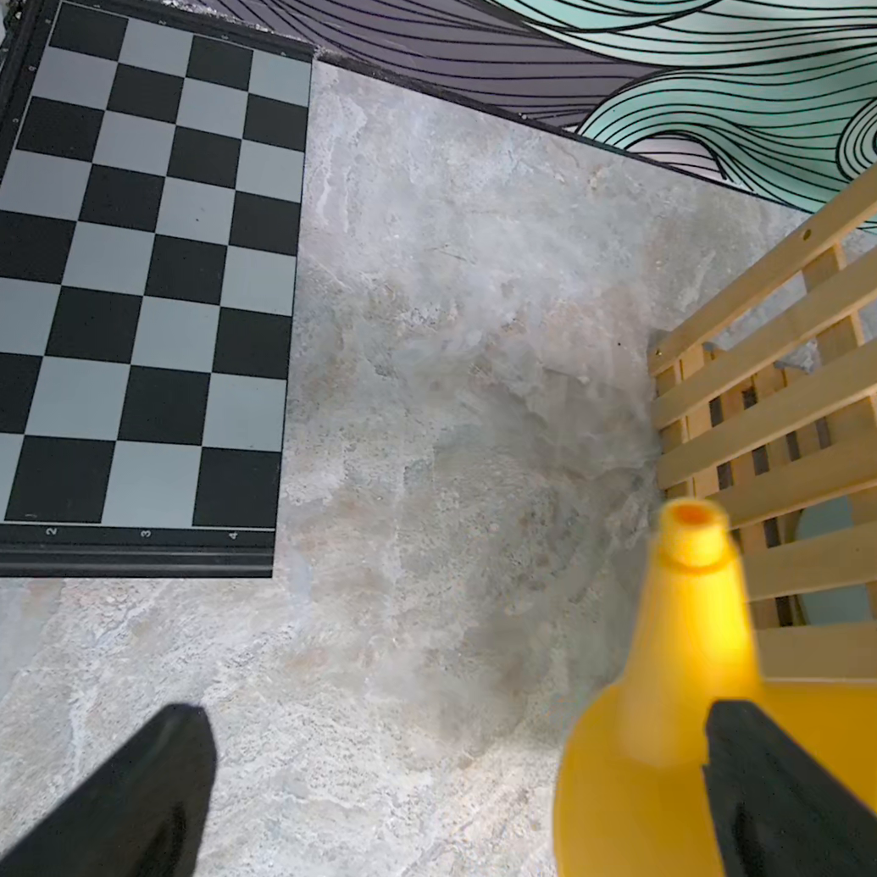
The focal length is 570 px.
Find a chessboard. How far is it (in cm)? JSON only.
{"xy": [74, 445], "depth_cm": 25.1}
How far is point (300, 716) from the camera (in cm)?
27.2
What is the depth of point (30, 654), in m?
0.250
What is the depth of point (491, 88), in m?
0.476
